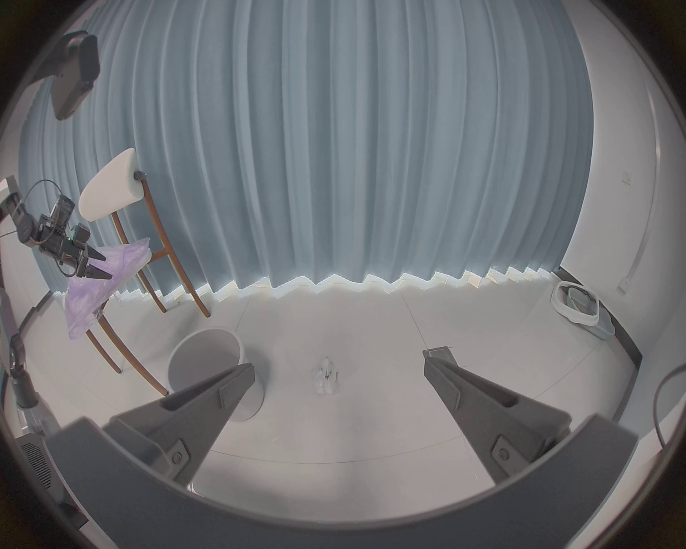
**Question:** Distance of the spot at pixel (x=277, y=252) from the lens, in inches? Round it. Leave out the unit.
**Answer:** 34

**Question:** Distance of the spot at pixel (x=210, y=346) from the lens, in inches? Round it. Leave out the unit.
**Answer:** 18

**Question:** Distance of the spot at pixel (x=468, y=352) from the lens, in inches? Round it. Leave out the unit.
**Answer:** 24

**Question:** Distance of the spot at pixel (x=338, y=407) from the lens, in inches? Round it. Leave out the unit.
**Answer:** 20

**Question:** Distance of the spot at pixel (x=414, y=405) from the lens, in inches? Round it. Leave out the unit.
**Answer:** 19

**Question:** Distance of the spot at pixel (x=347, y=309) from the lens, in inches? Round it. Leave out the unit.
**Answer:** 34

